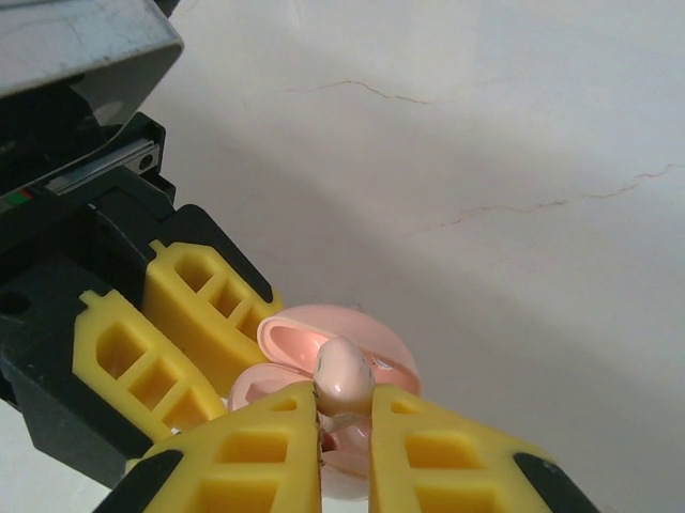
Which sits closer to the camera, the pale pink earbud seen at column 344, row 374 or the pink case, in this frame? Looks like the pale pink earbud.
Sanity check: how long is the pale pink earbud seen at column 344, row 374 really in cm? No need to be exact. My estimate is 2 cm.
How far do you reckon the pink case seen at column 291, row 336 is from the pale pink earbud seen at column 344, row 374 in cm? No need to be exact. Roughly 3 cm.
